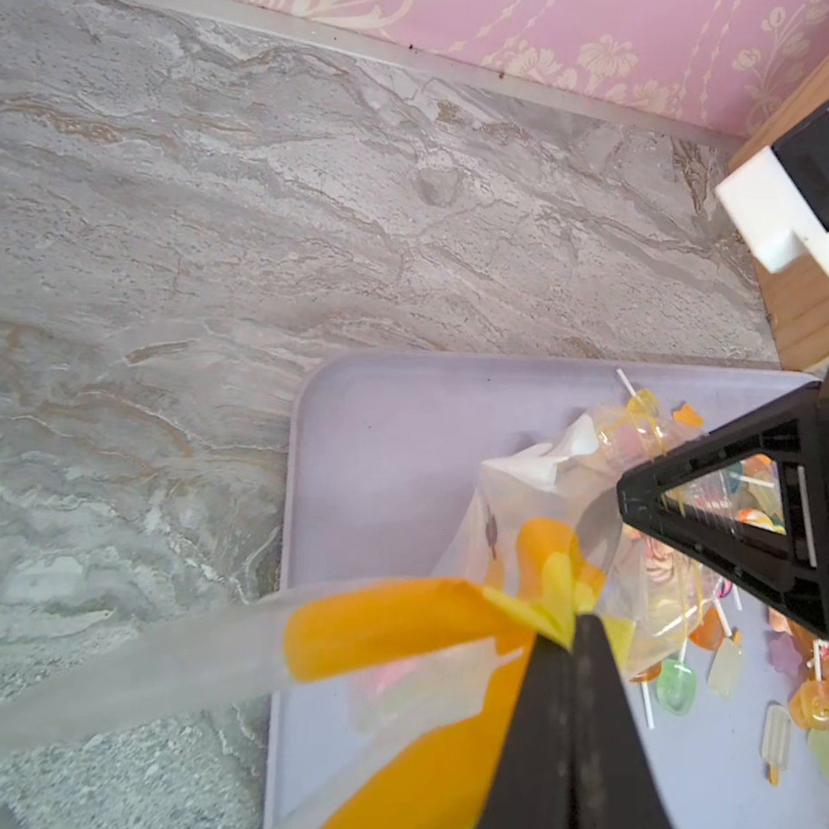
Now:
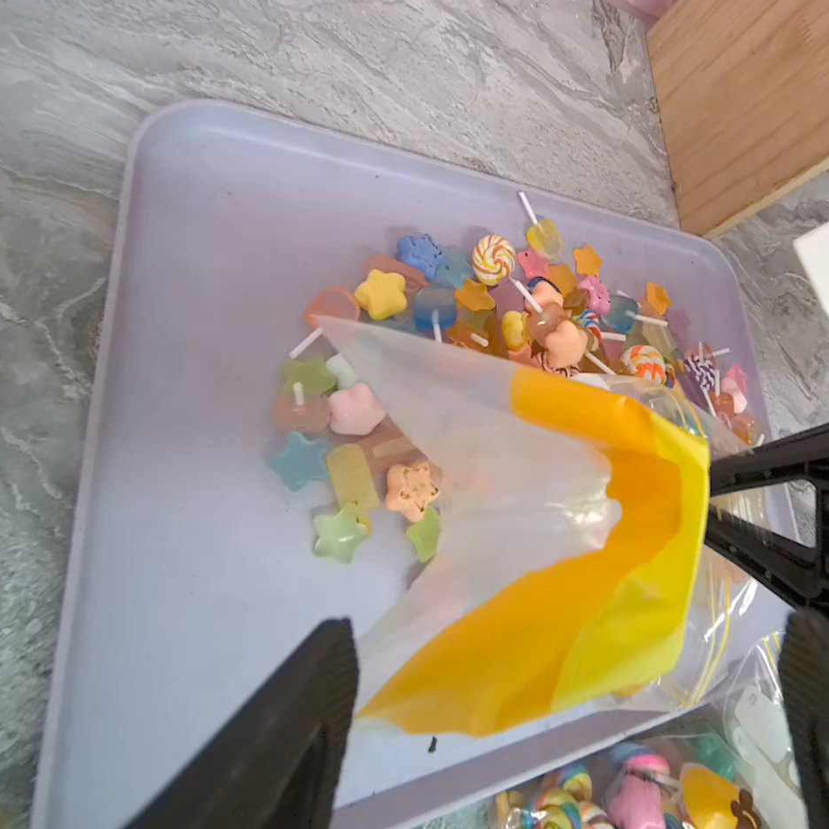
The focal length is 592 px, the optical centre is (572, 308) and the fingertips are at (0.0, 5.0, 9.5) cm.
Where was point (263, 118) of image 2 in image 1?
[394, 352]
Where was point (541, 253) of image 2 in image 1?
[640, 422]
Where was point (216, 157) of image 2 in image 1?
[358, 394]
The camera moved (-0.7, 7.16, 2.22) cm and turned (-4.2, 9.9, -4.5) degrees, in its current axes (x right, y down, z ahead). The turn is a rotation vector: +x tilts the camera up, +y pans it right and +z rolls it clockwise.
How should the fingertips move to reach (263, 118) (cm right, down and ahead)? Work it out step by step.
Same point in image 1: (394, 352)
Lens distortion: small, but non-square pixels can throw off triangulation
Depth ≈ 26.8 cm
Right of the camera ≈ -14.0 cm
Down from the camera ≈ -8.1 cm
Offset = (right, down, depth) − fingertips = (-14.0, -8.1, 26.8) − (0.0, 5.0, 9.5) = (-14.0, -13.1, 17.3) cm
If I closed now, would that point be between the fingertips? no
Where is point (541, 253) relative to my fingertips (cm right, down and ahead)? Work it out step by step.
Same point in image 1: (640, 422)
Lens distortion: small, but non-square pixels can throw off triangulation
Depth ≈ 35.0 cm
Right of the camera ≈ -1.8 cm
Down from the camera ≈ -3.0 cm
Offset = (right, down, depth) − fingertips = (-1.8, -3.0, 35.0) − (0.0, 5.0, 9.5) = (-1.8, -8.0, 25.5) cm
If I closed now, would that point be between the fingertips? no
